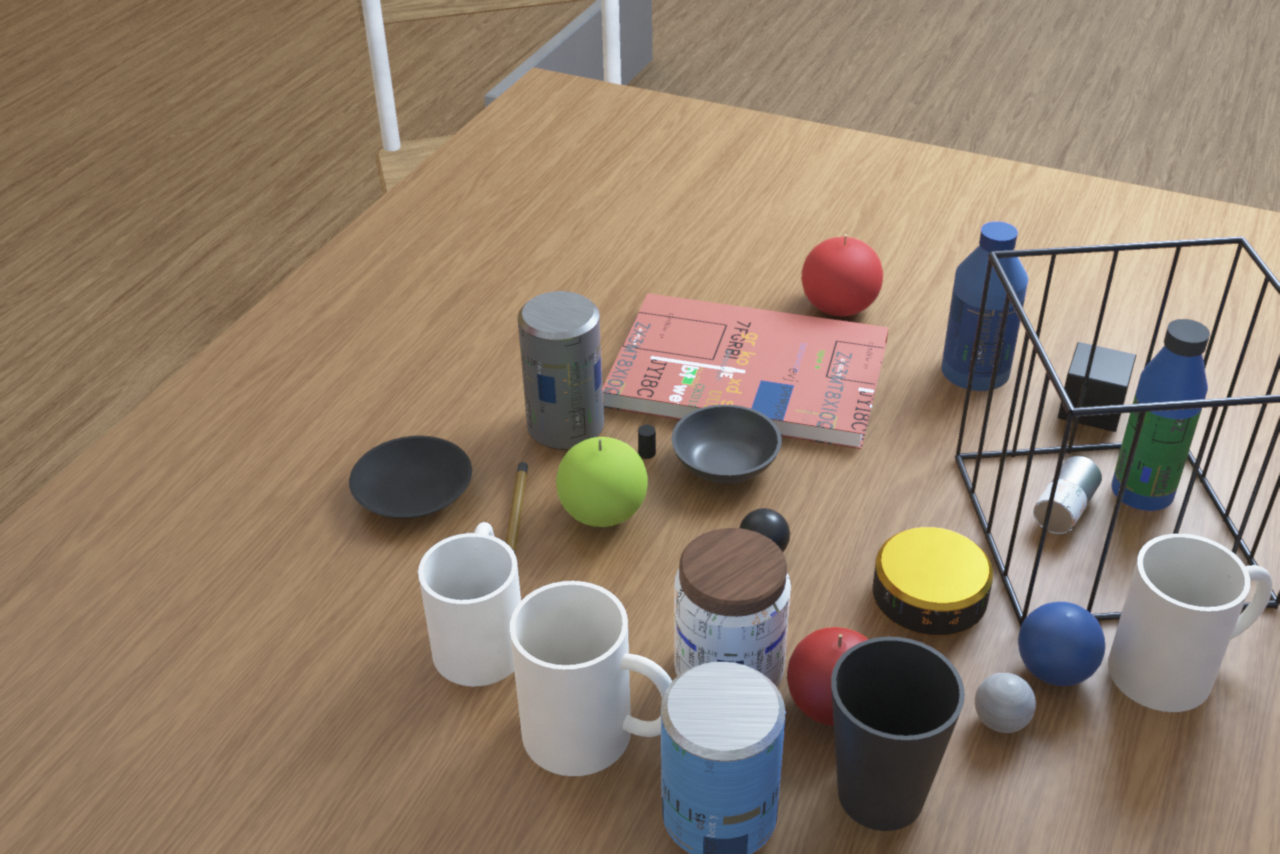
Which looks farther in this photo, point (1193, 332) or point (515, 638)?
point (1193, 332)

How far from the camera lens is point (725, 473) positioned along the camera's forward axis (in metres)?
1.112

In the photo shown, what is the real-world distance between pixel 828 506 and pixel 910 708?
0.256 metres

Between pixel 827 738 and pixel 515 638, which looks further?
pixel 827 738

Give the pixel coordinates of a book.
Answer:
[750,367]

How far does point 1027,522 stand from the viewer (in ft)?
3.621

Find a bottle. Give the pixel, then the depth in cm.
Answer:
[1167,427], 105.7 cm

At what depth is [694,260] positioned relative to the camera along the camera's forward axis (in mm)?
1402

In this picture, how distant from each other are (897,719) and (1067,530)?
0.875 ft

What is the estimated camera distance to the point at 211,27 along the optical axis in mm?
3822

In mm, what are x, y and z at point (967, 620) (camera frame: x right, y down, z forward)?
(235, 139, 1005)

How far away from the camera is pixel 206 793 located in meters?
0.920

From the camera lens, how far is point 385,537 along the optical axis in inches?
43.43

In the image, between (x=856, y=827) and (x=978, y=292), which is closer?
(x=856, y=827)

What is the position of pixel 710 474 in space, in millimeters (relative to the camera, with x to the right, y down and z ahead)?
(56, 38, 1114)

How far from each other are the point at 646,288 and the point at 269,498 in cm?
42.8

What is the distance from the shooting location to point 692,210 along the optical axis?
1476 mm

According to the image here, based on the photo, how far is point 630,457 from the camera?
1.081 meters

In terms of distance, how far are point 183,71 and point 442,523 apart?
2878 millimetres
